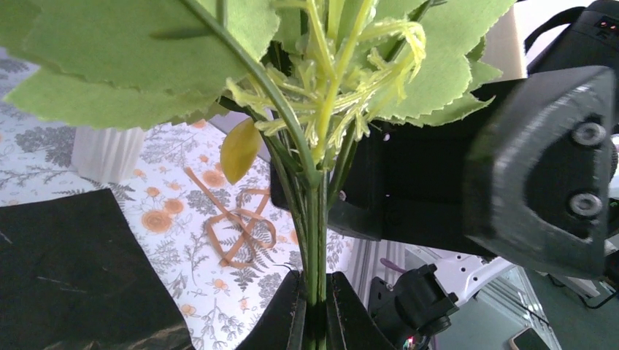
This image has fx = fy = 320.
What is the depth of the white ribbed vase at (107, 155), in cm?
43.5
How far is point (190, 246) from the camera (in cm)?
46.0
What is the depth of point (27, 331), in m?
0.298
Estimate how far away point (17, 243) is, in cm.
34.6
